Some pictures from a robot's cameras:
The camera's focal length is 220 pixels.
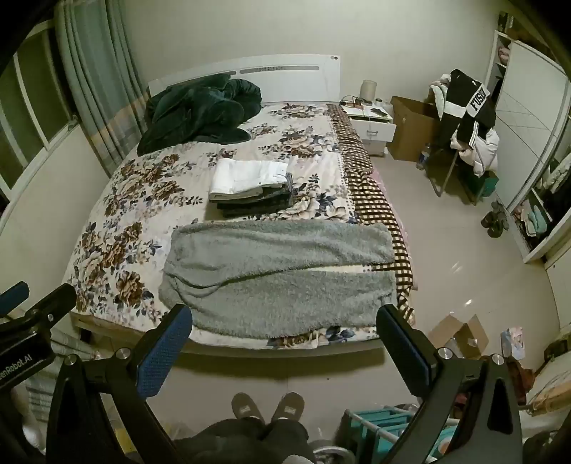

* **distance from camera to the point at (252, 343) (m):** 0.67
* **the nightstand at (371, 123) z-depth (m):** 1.54
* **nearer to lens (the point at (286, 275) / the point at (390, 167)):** point at (286, 275)
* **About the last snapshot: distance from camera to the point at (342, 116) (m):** 1.47
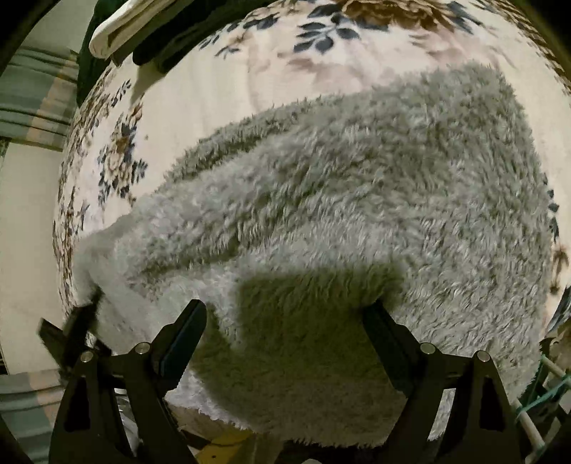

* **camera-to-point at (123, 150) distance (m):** 0.35
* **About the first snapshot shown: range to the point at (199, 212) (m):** 0.93
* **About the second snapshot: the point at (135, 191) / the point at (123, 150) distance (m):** 0.15
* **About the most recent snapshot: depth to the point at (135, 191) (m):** 0.31
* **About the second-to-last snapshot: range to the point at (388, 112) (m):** 1.69
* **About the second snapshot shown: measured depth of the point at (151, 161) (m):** 0.29
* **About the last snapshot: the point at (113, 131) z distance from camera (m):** 0.40
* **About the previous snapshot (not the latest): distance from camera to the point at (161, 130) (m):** 1.20
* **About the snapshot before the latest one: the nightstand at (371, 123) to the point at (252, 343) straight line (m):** 1.81
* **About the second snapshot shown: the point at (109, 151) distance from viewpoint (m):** 0.40
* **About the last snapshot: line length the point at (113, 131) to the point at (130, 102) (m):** 0.09
